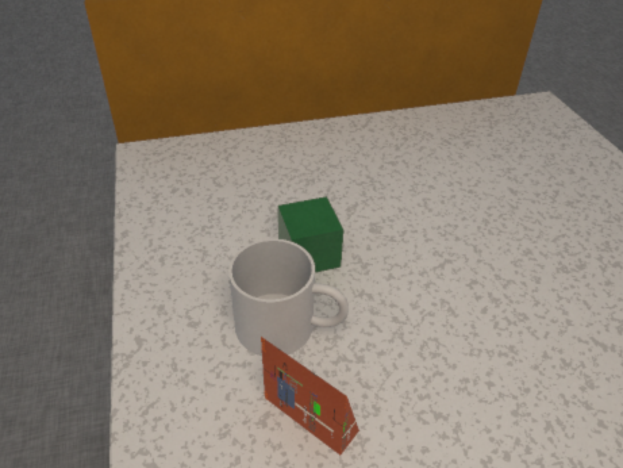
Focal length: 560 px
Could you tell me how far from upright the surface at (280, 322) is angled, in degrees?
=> 0
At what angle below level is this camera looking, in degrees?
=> 43
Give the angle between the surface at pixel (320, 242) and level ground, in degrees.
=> 90
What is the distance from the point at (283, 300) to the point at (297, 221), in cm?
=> 14.1
